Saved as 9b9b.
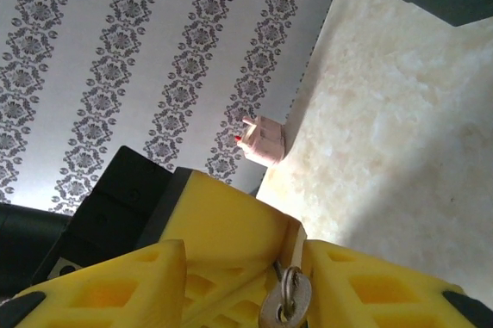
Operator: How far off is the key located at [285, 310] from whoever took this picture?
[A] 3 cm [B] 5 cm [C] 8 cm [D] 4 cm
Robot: C
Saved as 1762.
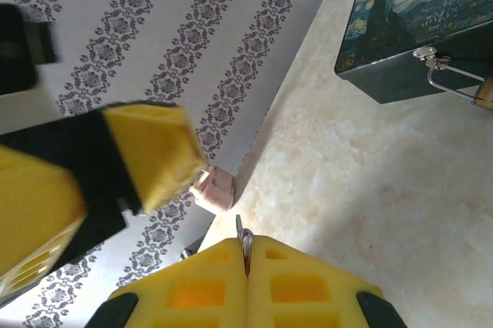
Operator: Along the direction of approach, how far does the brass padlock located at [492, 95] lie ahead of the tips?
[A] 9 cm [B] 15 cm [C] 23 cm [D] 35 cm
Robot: C
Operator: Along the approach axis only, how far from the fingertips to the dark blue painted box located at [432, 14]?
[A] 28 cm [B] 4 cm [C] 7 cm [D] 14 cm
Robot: A
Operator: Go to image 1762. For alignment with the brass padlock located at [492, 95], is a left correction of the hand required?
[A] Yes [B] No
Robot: B
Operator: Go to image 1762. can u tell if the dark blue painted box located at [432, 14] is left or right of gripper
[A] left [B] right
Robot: B
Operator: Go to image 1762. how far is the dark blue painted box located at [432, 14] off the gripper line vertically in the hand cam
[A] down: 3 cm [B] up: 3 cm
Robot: B
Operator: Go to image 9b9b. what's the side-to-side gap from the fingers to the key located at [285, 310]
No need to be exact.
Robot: right: 1 cm
